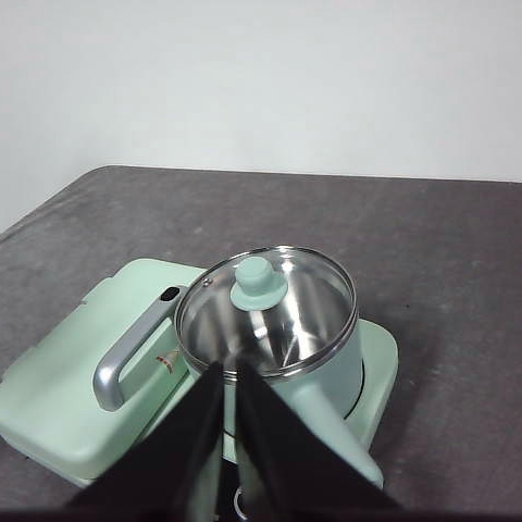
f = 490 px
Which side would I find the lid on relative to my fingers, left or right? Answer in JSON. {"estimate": "right"}
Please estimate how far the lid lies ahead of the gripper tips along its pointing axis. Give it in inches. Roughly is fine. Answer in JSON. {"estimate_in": 10}
